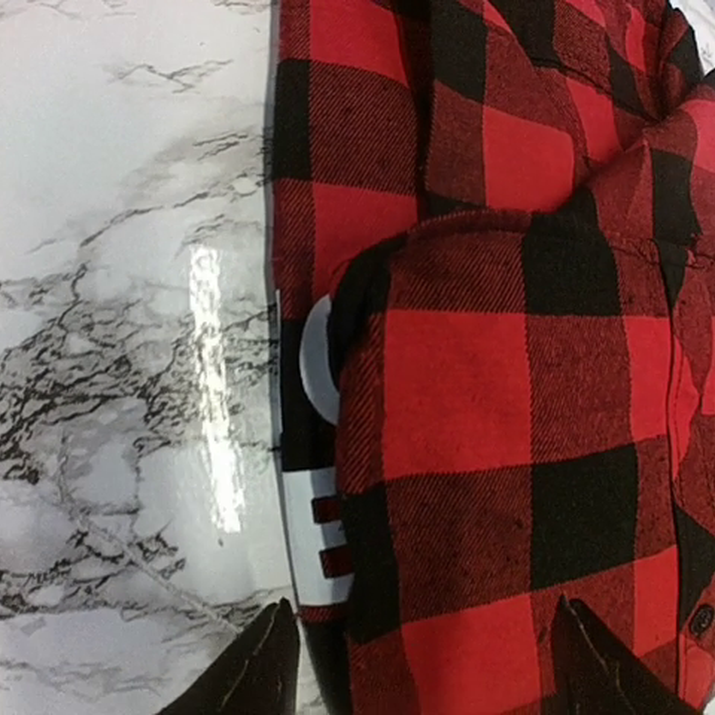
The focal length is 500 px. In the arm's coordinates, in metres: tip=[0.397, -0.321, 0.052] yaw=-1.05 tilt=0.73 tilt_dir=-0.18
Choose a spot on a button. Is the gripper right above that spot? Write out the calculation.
Button: pixel (703, 618)
Spot straight below the gripper: (378, 597)
Offset right in the picture: about 0.123 m
Offset up in the picture: about -0.037 m
Picture right, in the arm's axes = (cos(yaw), sin(yaw)) = (cos(-1.05), sin(-1.05)) = (0.498, -0.867)
Picture up, in the arm's axes = (-sin(yaw), cos(yaw)) = (0.867, 0.498)
Move = offset right * picture right + offset up * picture up = 0.123 * (0.498, -0.867) + (-0.037) * (0.867, 0.498) = (0.029, -0.125) m
Goal = tip + move = (0.397, -0.321) + (0.029, -0.125) = (0.426, -0.446) m
Length of the move = sqrt(0.029^2 + (-0.125)^2) = 0.128 m
Lined up (within 0.02 m)? 0.128 >= 0.02, so no
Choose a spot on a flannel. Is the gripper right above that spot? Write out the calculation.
Flannel: pixel (505, 186)
Spot straight below the gripper: (378, 597)
Offset right in the picture: about 0.047 m
Offset up in the picture: about 0.115 m
Picture right, in the arm's axes = (cos(yaw), sin(yaw)) = (cos(-1.05), sin(-1.05)) = (0.498, -0.867)
Picture up, in the arm's axes = (-sin(yaw), cos(yaw)) = (0.867, 0.498)
Move = offset right * picture right + offset up * picture up = 0.047 * (0.498, -0.867) + 0.115 * (0.867, 0.498) = (0.123, 0.017) m
Goal = tip + move = (0.397, -0.321) + (0.123, 0.017) = (0.520, -0.304) m
Length of the move = sqrt(0.123^2 + 0.017^2) = 0.124 m
Lined up (within 0.02 m)? 0.124 >= 0.02, so no
